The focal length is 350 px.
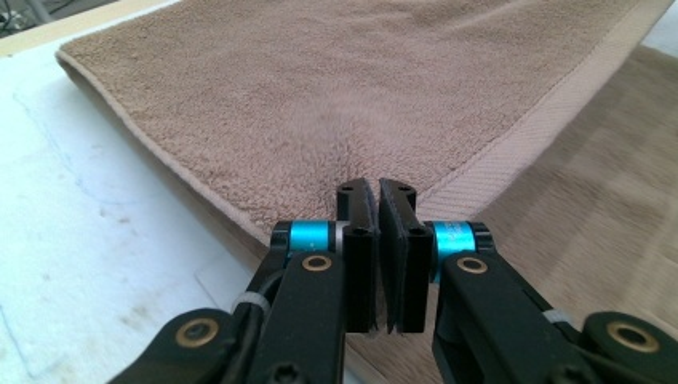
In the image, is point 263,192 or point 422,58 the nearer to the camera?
point 263,192

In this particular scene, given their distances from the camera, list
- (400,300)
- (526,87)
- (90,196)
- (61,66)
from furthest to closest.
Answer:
(61,66) → (526,87) → (90,196) → (400,300)

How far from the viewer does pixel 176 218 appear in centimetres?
18.6

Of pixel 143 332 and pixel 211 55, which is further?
pixel 211 55

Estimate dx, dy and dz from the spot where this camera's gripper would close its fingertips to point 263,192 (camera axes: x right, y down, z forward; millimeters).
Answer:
(-47, -7, 56)

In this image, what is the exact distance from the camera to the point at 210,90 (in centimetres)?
22.7

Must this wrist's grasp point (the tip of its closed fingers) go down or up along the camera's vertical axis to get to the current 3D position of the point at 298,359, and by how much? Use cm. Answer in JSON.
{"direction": "down", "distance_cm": 1.7}

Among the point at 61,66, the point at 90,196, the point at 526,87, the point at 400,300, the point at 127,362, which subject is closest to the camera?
the point at 400,300

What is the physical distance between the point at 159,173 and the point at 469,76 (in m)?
0.21

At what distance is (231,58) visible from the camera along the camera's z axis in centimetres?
25.0

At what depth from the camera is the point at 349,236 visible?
0.267ft

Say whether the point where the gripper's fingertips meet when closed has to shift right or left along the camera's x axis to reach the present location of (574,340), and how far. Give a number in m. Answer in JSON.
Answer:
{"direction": "right", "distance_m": 0.031}

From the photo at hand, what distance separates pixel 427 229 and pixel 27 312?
0.18 m

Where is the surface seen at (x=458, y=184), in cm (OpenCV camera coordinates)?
(5.8, -0.4, 16.8)

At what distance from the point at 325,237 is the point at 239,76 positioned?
0.19 m

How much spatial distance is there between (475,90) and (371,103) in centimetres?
6.9

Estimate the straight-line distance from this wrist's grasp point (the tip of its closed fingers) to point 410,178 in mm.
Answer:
66

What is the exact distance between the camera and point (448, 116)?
0.684 feet

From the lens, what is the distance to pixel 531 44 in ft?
0.83

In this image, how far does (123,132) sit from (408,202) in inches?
8.24

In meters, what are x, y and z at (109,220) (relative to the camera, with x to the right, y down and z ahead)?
(-0.123, 0.015, 0.185)

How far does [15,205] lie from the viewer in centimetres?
19.0

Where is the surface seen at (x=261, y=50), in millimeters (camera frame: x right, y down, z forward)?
(-58, -105, 257)

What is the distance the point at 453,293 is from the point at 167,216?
16.5 centimetres

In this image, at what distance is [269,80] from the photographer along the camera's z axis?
0.768ft

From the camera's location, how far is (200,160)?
184mm

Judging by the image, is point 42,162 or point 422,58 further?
point 422,58
